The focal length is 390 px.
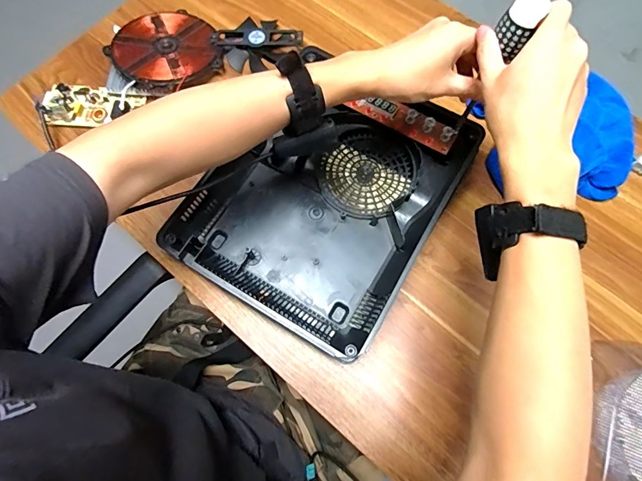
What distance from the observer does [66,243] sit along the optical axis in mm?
293

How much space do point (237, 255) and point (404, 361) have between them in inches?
9.47

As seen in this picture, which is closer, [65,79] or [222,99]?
[222,99]

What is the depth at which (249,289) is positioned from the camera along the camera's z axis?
1.526 feet

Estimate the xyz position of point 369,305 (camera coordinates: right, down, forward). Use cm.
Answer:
(5.7, 7.7, 45.5)

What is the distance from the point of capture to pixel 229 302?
48.7 cm

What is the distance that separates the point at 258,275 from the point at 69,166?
0.234 m

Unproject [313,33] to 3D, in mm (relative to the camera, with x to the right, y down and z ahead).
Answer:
(-12, -332, 619)

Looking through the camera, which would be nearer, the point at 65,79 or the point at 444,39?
the point at 444,39

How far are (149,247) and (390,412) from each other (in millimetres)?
366

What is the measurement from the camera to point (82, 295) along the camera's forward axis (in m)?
0.360

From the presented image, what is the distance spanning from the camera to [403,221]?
1.620 feet

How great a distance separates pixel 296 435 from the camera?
0.593 m

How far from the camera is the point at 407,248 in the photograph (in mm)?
462

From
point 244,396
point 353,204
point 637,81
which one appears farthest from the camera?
point 637,81

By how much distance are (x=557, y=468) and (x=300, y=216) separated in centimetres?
35.6

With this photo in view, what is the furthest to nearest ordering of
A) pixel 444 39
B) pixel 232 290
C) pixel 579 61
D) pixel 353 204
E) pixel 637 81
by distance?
pixel 637 81 > pixel 353 204 > pixel 232 290 > pixel 444 39 > pixel 579 61

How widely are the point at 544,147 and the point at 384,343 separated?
278mm

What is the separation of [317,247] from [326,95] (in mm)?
191

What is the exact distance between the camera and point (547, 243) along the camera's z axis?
0.279m

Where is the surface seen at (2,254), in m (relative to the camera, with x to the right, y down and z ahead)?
(-0.218, 0.010, 0.264)

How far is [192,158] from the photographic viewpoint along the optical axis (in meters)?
0.352

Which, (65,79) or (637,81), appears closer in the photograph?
(65,79)
